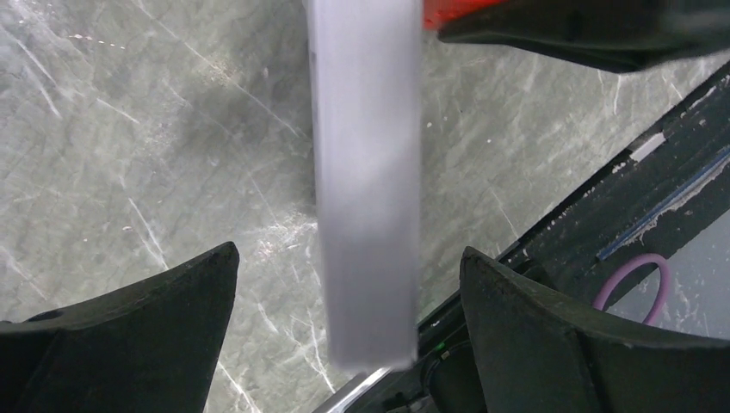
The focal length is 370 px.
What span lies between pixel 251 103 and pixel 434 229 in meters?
0.142

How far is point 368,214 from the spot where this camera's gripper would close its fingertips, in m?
0.038

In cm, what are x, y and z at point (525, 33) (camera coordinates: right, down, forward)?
(5.1, -5.5, 11.6)

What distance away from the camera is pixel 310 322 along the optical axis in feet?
0.853

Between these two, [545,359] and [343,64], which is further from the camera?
[343,64]

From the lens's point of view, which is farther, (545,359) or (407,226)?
(407,226)

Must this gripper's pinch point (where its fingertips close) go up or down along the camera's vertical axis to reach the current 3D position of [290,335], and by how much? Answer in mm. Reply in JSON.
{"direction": "down", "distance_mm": 72}

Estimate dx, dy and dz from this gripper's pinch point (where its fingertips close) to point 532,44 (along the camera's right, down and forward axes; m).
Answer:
(0.075, -0.085, 0.001)

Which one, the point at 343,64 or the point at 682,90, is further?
the point at 682,90

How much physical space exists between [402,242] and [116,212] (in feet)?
0.551

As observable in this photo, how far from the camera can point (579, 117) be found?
25.2cm

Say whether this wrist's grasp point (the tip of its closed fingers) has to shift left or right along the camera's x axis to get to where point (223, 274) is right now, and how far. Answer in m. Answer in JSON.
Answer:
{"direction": "left", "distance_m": 0.044}

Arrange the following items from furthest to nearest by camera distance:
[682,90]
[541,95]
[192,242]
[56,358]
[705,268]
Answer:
1. [705,268]
2. [682,90]
3. [541,95]
4. [192,242]
5. [56,358]

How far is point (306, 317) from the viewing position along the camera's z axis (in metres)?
0.258

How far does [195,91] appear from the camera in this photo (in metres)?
0.189

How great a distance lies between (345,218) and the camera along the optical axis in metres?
0.116

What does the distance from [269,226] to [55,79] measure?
4.91 inches

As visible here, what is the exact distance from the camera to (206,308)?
11.7 centimetres

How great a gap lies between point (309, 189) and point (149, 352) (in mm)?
145

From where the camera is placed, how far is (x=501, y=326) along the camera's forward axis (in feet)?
0.335

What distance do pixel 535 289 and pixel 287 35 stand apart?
0.547 feet

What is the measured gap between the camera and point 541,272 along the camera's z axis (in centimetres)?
28.8

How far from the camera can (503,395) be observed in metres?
0.101

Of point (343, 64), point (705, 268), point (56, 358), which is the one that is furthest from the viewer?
point (705, 268)

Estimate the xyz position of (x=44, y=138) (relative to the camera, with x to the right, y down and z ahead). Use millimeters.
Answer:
(-157, -34, 180)

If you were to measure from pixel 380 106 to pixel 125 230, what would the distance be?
0.176 meters

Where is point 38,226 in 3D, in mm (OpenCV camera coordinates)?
(-172, 9, 194)
